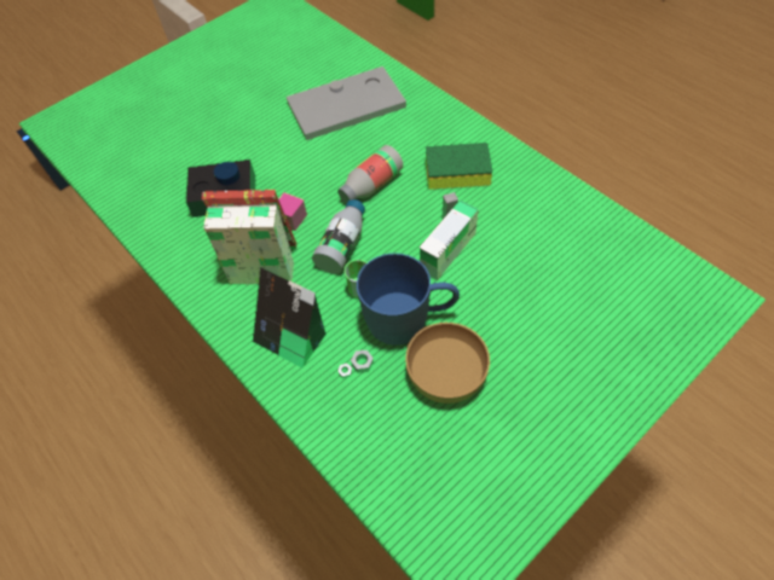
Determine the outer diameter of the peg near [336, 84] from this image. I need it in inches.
1
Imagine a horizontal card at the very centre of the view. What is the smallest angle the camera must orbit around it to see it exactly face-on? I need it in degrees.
33
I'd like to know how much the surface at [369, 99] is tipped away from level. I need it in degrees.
0
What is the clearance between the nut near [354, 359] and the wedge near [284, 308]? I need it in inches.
2
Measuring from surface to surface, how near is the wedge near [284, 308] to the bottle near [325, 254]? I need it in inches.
3
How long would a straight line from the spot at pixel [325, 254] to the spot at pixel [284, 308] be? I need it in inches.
4
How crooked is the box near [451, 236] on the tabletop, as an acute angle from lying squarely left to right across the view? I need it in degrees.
54
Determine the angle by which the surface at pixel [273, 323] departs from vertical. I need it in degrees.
29
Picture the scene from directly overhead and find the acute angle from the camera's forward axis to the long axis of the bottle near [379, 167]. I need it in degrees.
48
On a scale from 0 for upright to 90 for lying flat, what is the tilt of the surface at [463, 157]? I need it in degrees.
90
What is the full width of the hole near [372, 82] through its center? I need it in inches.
1
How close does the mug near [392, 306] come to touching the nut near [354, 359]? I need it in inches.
1
